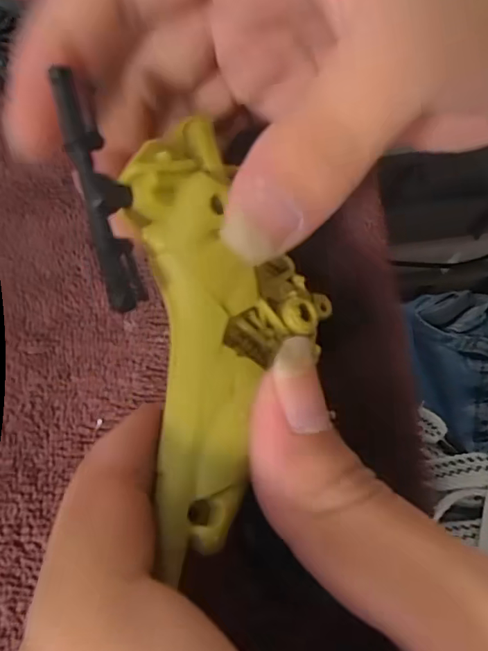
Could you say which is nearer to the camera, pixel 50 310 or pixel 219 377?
pixel 219 377

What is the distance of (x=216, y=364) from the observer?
0.094 metres

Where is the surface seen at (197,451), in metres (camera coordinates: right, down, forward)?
(-0.008, 0.022, 0.086)

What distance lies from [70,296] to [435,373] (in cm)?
21.8

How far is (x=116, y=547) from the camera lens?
67mm

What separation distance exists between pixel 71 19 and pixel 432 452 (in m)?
0.240

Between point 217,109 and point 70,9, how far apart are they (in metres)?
0.044

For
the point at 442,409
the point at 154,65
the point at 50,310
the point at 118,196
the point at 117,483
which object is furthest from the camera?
the point at 442,409

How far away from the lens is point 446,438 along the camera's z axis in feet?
0.838

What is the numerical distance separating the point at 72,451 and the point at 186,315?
0.195ft

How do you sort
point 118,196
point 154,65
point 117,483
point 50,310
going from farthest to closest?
point 50,310 → point 154,65 → point 118,196 → point 117,483

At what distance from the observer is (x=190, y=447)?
86mm

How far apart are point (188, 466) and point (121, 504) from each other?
1.4 centimetres

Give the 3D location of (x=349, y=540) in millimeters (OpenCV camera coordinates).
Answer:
(16, 33, 75)

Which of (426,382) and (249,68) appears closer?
(249,68)

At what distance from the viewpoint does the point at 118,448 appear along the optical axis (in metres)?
0.083

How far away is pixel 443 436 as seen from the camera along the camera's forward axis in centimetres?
25.6

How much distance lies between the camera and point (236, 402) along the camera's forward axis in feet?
0.295

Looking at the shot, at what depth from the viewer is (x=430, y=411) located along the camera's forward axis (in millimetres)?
268

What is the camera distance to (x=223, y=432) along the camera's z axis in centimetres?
8.7

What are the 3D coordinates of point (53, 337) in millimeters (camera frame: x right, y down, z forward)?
(-55, 3, 142)

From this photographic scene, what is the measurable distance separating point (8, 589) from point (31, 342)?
0.063m

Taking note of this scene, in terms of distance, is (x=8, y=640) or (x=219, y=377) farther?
(x=8, y=640)
